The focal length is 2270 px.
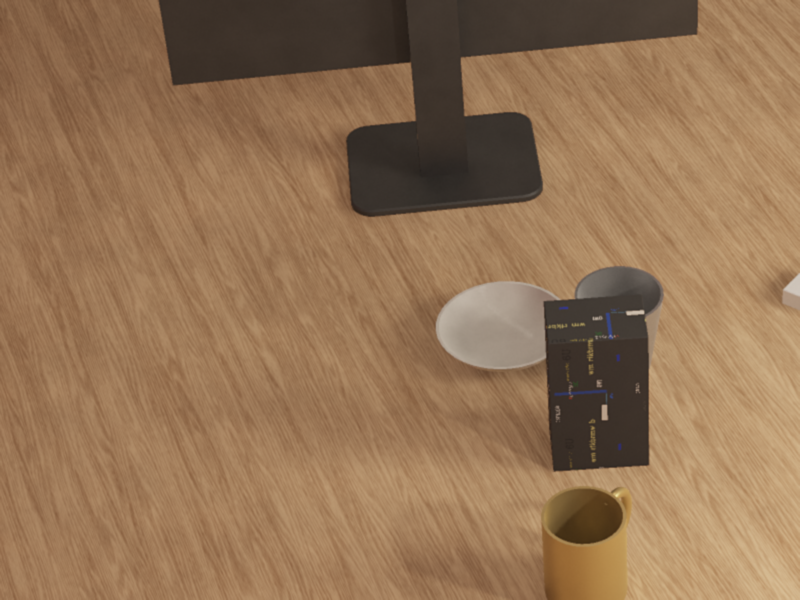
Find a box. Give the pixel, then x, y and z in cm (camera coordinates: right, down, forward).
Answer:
(597, 382), at (18.8, 7.8, 215.4)

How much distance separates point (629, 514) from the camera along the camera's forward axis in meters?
2.119

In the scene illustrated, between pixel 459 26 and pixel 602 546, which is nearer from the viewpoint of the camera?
pixel 602 546

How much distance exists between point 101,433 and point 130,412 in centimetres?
4.0

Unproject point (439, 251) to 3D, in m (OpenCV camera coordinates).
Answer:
(0.044, -0.054, 2.511)

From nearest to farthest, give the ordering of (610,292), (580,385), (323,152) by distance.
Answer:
(580,385) → (610,292) → (323,152)

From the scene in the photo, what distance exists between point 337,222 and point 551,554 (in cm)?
64.2

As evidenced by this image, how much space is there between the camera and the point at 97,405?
2.355 m

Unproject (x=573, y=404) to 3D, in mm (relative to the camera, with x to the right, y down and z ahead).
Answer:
(166, 100, 2172)

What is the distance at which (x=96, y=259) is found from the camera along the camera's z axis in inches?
100.22

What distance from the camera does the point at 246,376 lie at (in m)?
2.373

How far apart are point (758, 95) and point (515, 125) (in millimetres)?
294

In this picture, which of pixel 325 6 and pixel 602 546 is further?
pixel 325 6

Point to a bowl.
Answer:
(496, 326)

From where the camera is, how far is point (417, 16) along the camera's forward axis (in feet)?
8.086

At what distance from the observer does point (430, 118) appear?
2.551 meters

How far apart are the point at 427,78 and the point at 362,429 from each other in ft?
1.450

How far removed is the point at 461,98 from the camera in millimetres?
2537

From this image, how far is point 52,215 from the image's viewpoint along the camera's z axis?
2615 millimetres
